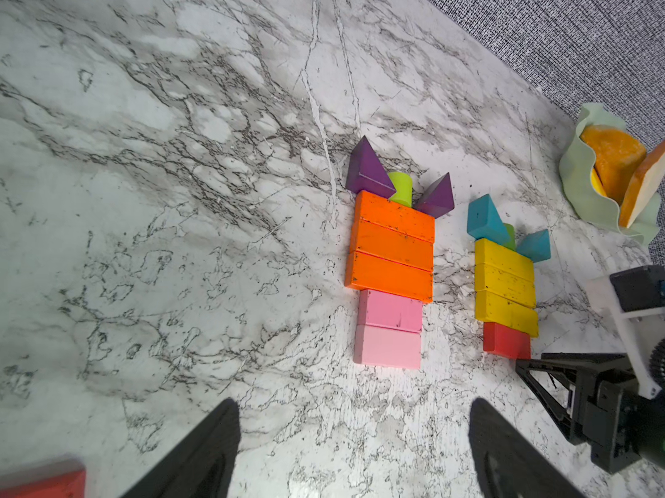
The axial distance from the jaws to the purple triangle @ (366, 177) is 0.191 metres.
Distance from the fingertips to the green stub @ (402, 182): 0.229 metres.
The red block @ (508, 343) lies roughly 0.271 metres from the fingertips.
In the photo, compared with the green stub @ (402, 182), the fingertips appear lower.
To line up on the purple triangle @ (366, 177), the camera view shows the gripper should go up.
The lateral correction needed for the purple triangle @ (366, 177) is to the right.
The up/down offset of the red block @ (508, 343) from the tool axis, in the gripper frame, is 0.129 metres down.
